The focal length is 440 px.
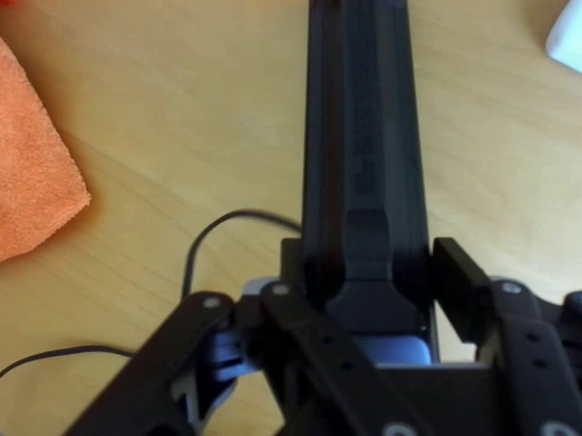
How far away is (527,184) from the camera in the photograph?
0.23 m

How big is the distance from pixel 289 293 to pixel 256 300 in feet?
0.04

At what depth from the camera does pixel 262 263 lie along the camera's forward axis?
267 millimetres

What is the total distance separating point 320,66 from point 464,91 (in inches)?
4.02

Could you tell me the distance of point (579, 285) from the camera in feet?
0.76

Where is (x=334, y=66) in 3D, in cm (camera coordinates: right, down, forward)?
(1.6, -5.8, 17.0)

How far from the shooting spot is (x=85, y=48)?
0.28 m

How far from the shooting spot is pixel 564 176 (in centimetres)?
23.0

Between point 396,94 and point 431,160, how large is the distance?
85 millimetres

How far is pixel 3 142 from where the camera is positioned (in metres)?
0.26

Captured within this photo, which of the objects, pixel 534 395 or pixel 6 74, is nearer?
pixel 534 395

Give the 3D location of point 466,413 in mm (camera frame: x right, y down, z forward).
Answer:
(33, 37, 84)

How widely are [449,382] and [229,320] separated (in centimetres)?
5.4

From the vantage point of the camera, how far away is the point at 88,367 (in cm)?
29.8

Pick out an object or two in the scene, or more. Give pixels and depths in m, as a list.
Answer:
- remote (367, 139): 0.158 m

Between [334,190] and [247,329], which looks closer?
[247,329]

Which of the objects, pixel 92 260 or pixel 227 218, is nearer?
pixel 227 218

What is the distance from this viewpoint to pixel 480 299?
12.7 centimetres
